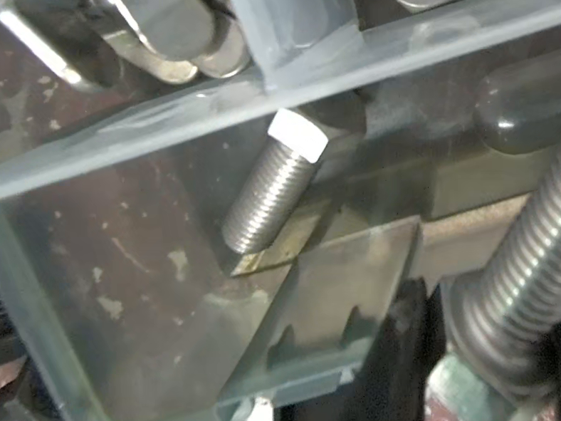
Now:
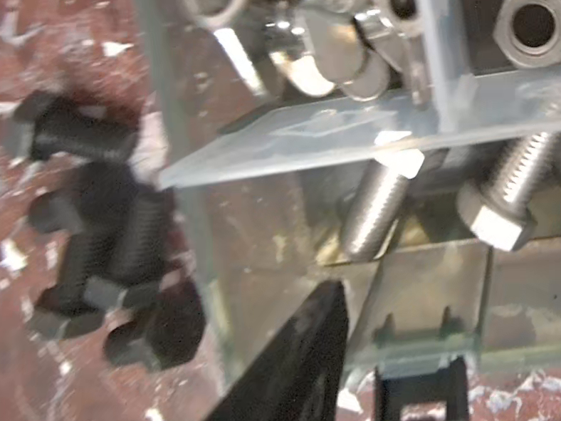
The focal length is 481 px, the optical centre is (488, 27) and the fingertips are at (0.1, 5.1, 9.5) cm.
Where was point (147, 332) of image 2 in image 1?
[22, 391]
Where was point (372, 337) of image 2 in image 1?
[266, 357]
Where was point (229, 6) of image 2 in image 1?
out of view
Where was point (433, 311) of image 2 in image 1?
[341, 314]
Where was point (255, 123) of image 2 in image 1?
[94, 125]
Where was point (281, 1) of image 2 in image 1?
out of view
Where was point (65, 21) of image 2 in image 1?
out of view
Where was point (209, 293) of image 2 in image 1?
[38, 341]
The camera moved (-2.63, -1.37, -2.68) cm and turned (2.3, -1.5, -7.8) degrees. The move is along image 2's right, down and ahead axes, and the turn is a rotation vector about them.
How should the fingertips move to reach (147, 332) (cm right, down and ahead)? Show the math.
Same point in image 1: (22, 391)
Lens distortion: small
Corrected for the turn = (22, 391) rotated by (-2.3, 1.5, 7.8) degrees = (-13, 345)
Shift in x = -13 − 147 = -160 px
Pixels from centre = -13 − 488 = -501 px
Depth = (focal length × move right − pixels from centre × move ahead) ÷ shift = (481 × (-2.63) − (-501) × (-2.68)) ÷ (-160) = (-1265.03 − 1342.68) ÷ (-160) = -2607.71 ÷ (-160) = 16.3 cm
Right of the camera ≈ -11.6 cm
Down from the camera ≈ 9.7 cm
From the fingertips = (right, down, depth) − fingertips = (-11.6, 9.7, 16.3) − (0.1, 5.1, 9.5) = (-11.7, 4.6, 6.8) cm
Between the fingers? no
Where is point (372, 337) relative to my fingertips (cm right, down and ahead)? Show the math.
Same point in image 1: (266, 357)
Lens distortion: small
Corrected for the turn = (266, 357) rotated by (-2.3, 1.5, 7.8) degrees = (231, 348)
Shift in x = 231 − 372 = -141 px
Pixels from centre = 231 − 488 = -257 px
Depth = (focal length × move right − pixels from centre × move ahead) ÷ shift = (481 × (-2.63) − (-257) × (-2.68)) ÷ (-141) = (-1265.03 − 688.76) ÷ (-141) = -1953.79 ÷ (-141) = 13.9 cm
Right of the camera ≈ -3.3 cm
Down from the camera ≈ 8.4 cm
From the fingertips = (right, down, depth) − fingertips = (-3.3, 8.4, 13.9) − (0.1, 5.1, 9.5) = (-3.4, 3.3, 4.4) cm
Between the fingers? no
